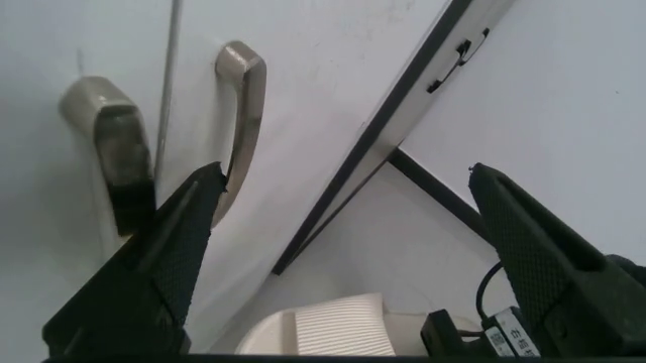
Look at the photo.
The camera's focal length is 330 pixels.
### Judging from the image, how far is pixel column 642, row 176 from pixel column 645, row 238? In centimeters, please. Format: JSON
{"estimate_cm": 18.6}

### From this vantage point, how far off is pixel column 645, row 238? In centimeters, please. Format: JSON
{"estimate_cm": 88.4}

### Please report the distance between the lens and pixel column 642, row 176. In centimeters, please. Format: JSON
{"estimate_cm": 82.7}

